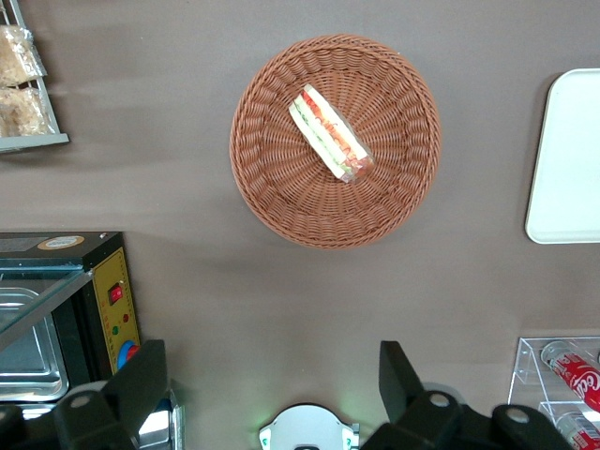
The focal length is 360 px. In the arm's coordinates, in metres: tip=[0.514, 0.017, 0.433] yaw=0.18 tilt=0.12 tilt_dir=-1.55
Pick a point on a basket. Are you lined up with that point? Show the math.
Basket: pixel (272, 187)
Going straight down, the gripper lands at: (298, 188)
Error right in the image: about -0.040 m
Error up in the image: about 0.001 m
Image right, in the arm's axes = (cos(yaw), sin(yaw)) = (cos(0.18), sin(0.18)) = (0.984, 0.179)
Image up, in the arm's axes = (-sin(yaw), cos(yaw)) = (-0.179, 0.984)
Move = error right * image right + error up * image up = -0.040 * (0.984, 0.179) + 0.001 * (-0.179, 0.984) = (-0.040, -0.006) m
New position = tip + move = (0.514, 0.017) + (-0.040, -0.006) = (0.474, 0.011) m
Length of the move = sqrt((-0.040)^2 + (-0.006)^2) = 0.040 m
Lined up (within 0.02 m)? 0.040 >= 0.02, so no
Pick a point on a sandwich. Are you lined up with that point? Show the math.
Sandwich: pixel (328, 135)
Going straight down, the gripper lands at: (298, 188)
Error right in the image: about 0.041 m
Error up in the image: about 0.082 m
Image right, in the arm's axes = (cos(yaw), sin(yaw)) = (cos(0.18), sin(0.18)) = (0.984, 0.179)
Image up, in the arm's axes = (-sin(yaw), cos(yaw)) = (-0.179, 0.984)
Move = error right * image right + error up * image up = 0.041 * (0.984, 0.179) + 0.082 * (-0.179, 0.984) = (0.026, 0.088) m
New position = tip + move = (0.514, 0.017) + (0.026, 0.088) = (0.540, 0.105) m
Length of the move = sqrt(0.026^2 + 0.088^2) = 0.092 m
Lined up (within 0.02 m)? 0.092 >= 0.02, so no
